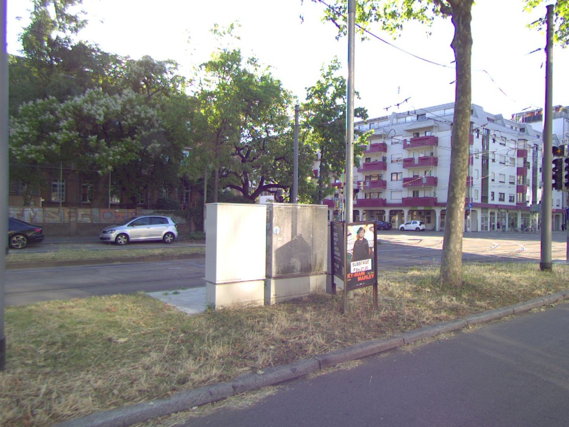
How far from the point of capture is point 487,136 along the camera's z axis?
184 feet

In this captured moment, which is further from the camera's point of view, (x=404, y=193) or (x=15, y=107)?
(x=404, y=193)

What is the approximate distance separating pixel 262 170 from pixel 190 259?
922 inches

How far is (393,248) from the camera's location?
1794cm

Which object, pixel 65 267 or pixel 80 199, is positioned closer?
pixel 65 267

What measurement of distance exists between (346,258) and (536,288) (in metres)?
4.28

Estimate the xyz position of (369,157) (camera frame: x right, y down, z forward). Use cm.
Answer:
(1405, -884, 6224)

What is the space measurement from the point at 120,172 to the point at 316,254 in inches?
1093

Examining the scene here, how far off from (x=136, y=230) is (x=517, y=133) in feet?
206

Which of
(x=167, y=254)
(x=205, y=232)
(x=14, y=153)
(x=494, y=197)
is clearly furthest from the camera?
(x=494, y=197)

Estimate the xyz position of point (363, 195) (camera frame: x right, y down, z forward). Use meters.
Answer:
(12.82, -2.80, 61.20)

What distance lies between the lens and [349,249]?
519 centimetres

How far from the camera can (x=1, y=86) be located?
10.2 ft

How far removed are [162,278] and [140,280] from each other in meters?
0.48

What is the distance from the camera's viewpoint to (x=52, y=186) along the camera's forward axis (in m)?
45.2

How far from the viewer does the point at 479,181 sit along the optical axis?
55176mm

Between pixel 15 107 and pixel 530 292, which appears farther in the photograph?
pixel 15 107

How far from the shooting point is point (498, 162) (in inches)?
2296

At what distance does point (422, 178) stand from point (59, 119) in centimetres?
4545

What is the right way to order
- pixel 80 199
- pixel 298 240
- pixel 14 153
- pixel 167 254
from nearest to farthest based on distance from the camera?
pixel 298 240
pixel 167 254
pixel 14 153
pixel 80 199

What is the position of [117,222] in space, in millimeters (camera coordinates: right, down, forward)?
(-9166, 459, 21050)

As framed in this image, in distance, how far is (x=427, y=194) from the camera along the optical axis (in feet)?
176

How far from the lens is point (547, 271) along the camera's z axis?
8911 mm
